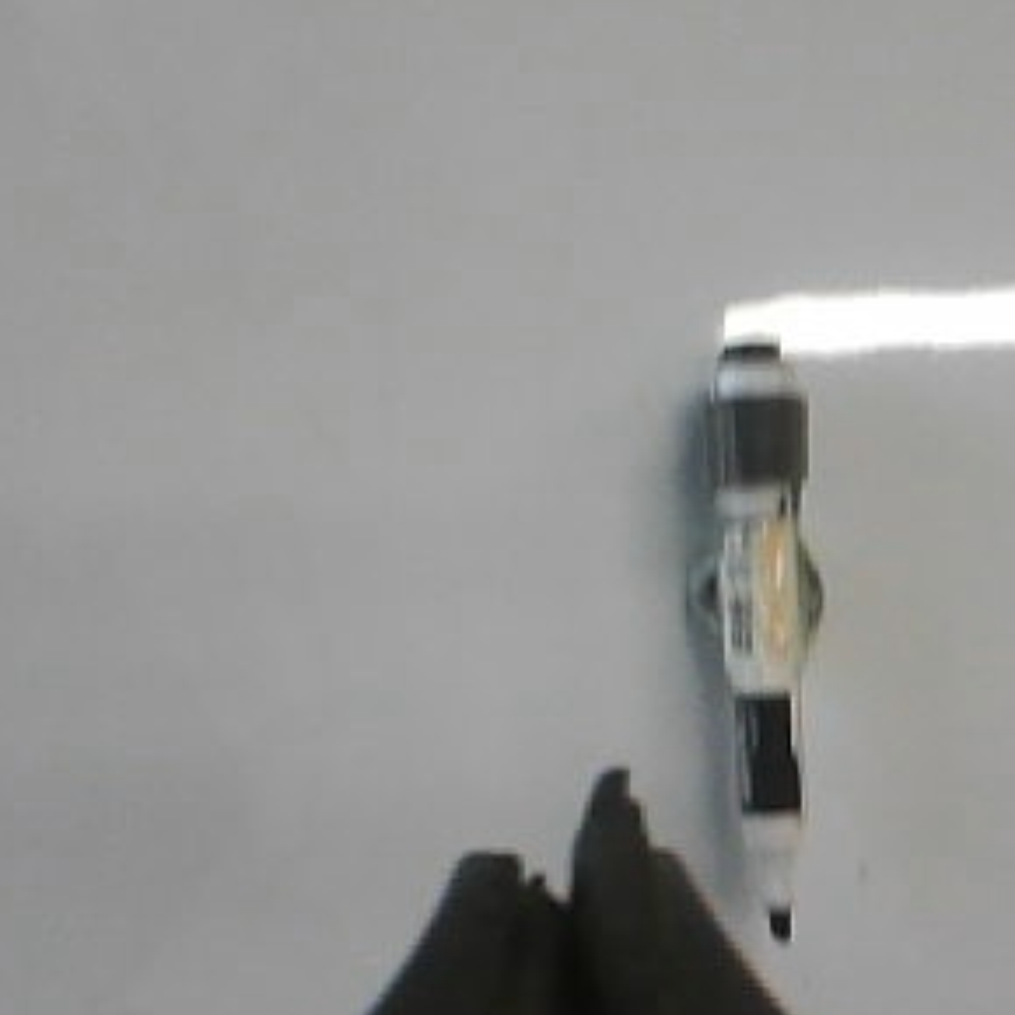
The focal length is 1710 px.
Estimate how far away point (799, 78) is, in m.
0.39
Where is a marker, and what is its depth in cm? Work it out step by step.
Location: (757, 414)
Edge pixels: (752, 344), (785, 938)
Span in pixels = √((785 − 752)² + (938 − 344)²) = 595 px
Physical span ≈ 13.1 cm
Depth = focal length × physical span / span in pixels = 1710 × 13.1 / 595 = 37.6 cm
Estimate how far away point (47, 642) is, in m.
0.40
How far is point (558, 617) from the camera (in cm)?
39.9
